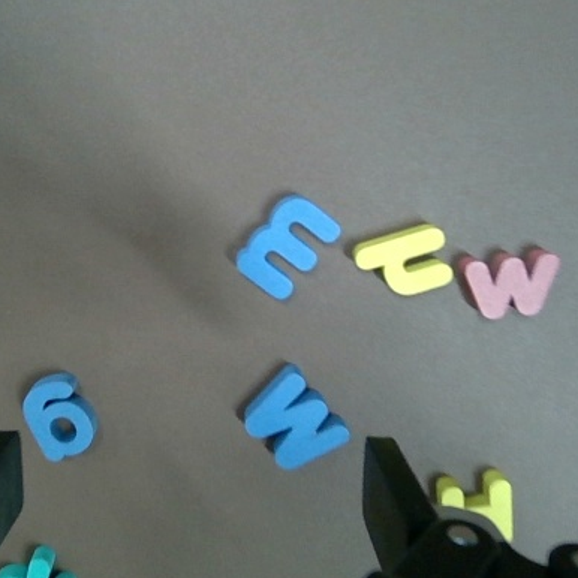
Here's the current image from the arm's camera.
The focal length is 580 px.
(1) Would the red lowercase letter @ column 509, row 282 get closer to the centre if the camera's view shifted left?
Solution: no
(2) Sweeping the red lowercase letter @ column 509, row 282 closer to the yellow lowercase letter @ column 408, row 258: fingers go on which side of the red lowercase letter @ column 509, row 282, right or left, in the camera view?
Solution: right
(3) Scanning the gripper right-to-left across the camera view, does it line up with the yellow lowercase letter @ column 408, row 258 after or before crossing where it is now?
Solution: before
